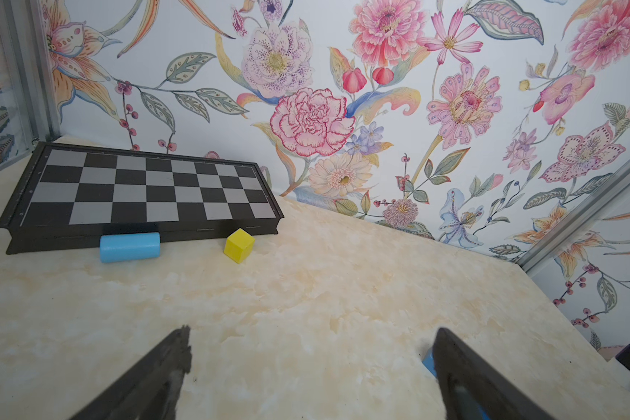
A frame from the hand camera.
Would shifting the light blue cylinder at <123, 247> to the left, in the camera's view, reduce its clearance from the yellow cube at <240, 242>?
no
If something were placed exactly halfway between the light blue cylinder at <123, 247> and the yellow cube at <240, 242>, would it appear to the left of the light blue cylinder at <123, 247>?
no
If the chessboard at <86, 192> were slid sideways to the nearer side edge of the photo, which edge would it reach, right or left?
left
